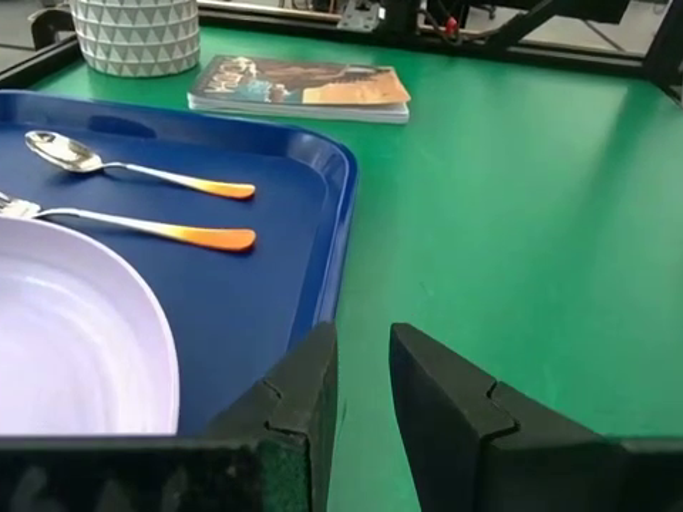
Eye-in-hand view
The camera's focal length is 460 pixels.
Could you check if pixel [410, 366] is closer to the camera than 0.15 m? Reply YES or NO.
YES

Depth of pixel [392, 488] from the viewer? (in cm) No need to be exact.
Maybe 23 cm.

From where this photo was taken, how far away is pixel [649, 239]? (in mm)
It's 459 mm away.

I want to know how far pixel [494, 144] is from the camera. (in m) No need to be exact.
I'd say 0.61 m.

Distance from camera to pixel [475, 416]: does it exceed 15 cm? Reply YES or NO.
NO

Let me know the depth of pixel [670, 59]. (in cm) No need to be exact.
Roughly 89 cm from the viewpoint.

